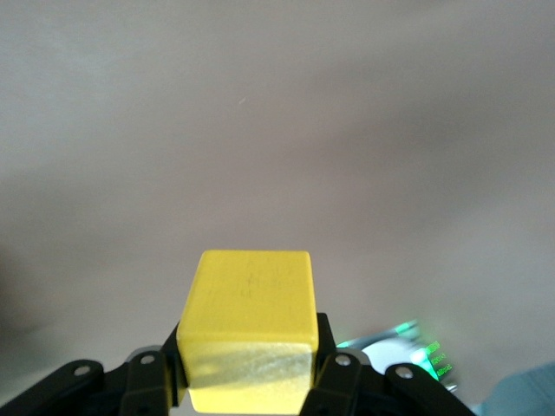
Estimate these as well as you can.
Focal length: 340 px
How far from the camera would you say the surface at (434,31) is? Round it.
It's about 45 centimeters away.
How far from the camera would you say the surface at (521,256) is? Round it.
It's about 65 centimeters away.
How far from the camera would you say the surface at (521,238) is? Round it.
It's about 63 centimeters away.
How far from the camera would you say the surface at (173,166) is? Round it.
It's about 50 centimeters away.
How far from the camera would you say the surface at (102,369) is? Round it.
It's about 11 centimeters away.
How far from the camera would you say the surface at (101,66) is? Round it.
It's about 43 centimeters away.
